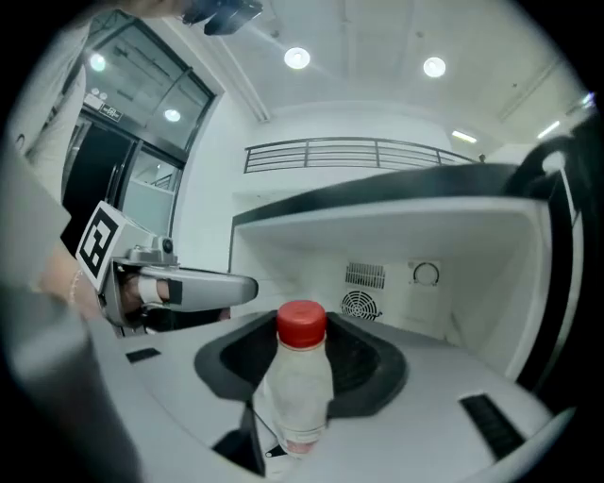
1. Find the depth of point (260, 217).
7.7 inches
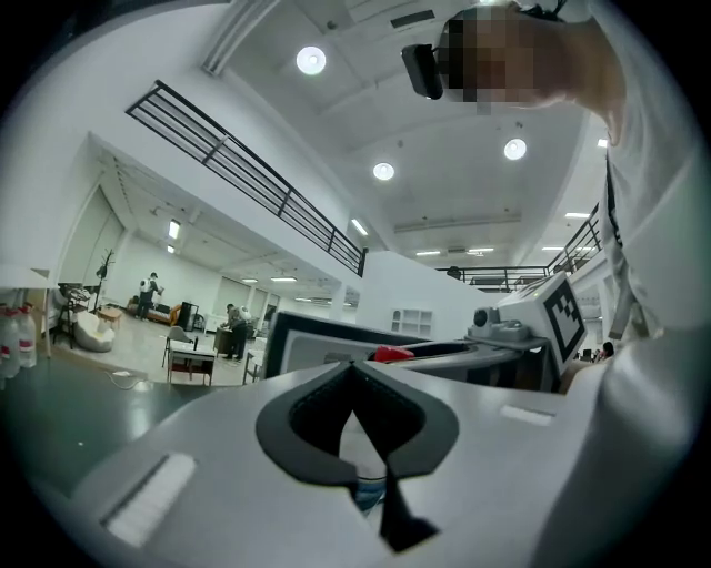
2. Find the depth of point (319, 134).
122.7 inches
